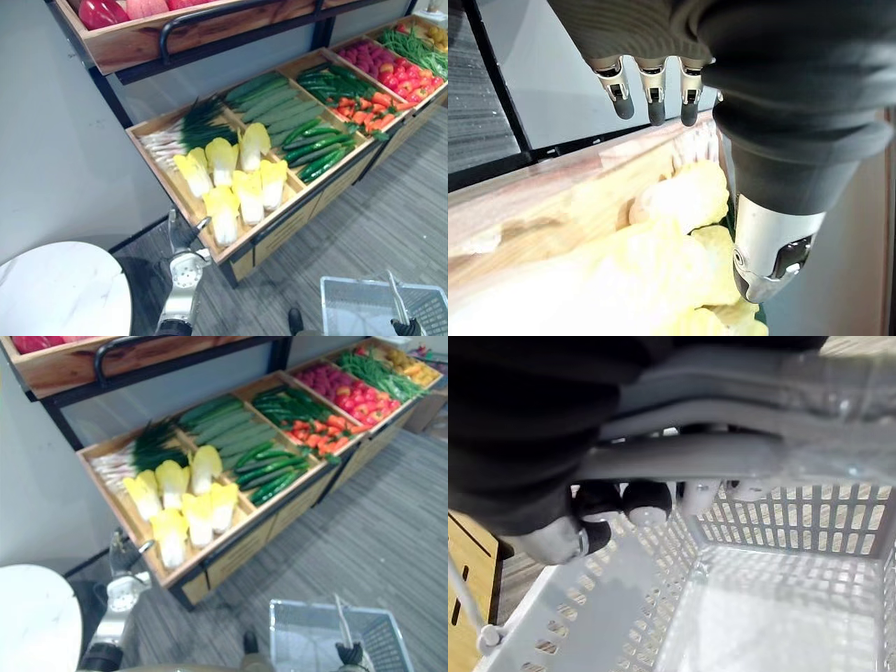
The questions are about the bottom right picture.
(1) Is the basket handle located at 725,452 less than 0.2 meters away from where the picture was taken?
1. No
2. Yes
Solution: 2. Yes
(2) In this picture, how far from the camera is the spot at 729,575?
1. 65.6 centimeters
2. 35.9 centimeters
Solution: 2. 35.9 centimeters
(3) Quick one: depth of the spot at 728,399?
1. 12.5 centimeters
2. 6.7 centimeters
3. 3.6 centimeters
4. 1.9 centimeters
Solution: 2. 6.7 centimeters
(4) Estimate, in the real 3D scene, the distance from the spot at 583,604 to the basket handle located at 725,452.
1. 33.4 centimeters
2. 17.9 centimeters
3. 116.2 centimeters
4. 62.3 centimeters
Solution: 2. 17.9 centimeters
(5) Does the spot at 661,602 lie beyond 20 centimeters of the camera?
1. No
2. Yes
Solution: 2. Yes
